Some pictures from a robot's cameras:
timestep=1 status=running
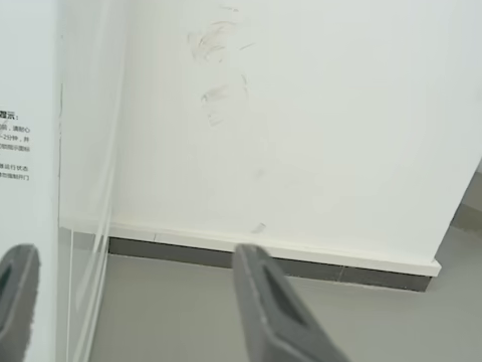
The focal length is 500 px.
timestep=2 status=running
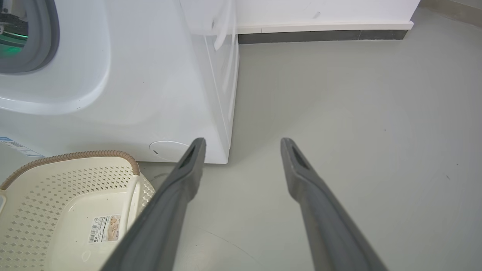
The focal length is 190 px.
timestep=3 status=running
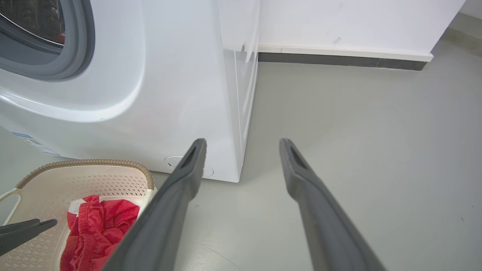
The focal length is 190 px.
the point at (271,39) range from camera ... 75.9 centimeters
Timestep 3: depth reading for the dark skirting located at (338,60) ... 76.4 centimeters
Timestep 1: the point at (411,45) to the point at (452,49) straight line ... 7.1 centimeters
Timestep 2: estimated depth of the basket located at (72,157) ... 37.5 centimeters
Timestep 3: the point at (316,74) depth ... 76.0 centimeters
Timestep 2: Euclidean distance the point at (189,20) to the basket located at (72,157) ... 38.0 centimeters
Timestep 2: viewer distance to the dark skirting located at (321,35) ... 76.5 centimeters
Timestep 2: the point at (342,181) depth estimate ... 46.2 centimeters
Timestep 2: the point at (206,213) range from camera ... 44.5 centimeters
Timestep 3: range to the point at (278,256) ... 39.2 centimeters
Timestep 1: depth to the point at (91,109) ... 43.5 centimeters
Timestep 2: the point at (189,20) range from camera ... 20.2 centimeters
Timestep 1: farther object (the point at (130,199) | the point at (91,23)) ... the point at (130,199)
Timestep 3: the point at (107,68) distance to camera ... 25.3 centimeters
